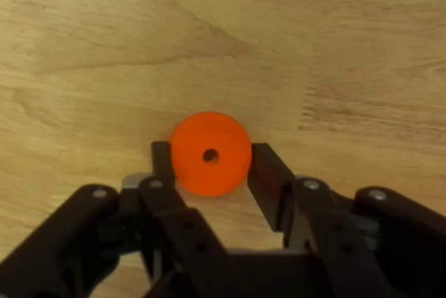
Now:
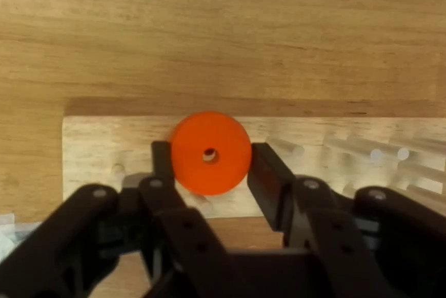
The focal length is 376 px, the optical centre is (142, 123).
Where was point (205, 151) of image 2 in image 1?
moved
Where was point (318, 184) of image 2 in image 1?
on the gripper
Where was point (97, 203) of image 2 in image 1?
on the gripper
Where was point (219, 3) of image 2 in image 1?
out of view
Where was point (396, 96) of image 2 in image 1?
out of view
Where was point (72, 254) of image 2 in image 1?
on the gripper
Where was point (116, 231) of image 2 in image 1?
on the gripper
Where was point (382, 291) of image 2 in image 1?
on the gripper
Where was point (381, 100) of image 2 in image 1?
out of view
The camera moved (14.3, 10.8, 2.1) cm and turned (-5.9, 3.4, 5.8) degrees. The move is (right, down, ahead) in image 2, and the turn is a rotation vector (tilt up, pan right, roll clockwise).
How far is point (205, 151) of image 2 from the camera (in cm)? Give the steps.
Same point in image 1: it moved, so can't triangulate
Depth by eye ~ 16.6 cm
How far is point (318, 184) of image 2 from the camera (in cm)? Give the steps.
Same point in image 1: it moves with the camera, so can't triangulate
Depth by eye ~ 12.6 cm
